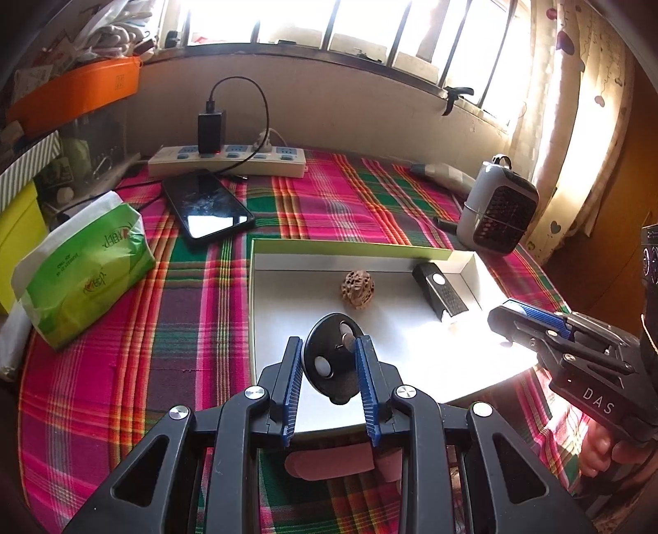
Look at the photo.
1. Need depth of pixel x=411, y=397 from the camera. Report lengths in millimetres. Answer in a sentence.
From where the picture was taken, pixel x=411, y=397 is about 73 mm away.
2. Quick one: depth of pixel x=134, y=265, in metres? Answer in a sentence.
The camera is separated from pixel x=134, y=265 by 0.154 m.
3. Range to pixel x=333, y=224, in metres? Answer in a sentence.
The camera is separated from pixel x=333, y=224 by 0.276 m.
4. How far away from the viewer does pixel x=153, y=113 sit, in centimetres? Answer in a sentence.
Seen from the camera, pixel x=153, y=113 lies at a depth of 30.7 cm.
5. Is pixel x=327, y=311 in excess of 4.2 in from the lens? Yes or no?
yes
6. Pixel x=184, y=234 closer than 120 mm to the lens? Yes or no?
no
